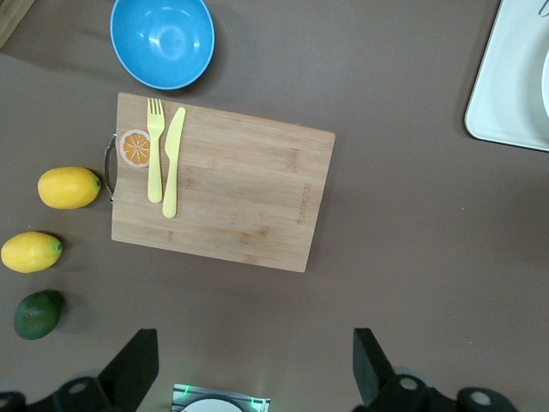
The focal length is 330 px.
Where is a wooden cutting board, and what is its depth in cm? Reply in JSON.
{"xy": [228, 184], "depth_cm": 52.3}
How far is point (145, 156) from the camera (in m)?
0.508
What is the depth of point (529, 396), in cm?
65.7
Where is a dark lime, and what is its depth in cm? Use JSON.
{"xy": [38, 313], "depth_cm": 54.3}
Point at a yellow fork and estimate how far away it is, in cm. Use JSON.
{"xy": [156, 150], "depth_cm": 50.3}
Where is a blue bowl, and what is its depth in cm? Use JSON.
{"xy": [161, 40], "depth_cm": 47.1}
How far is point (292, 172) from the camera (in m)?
0.519
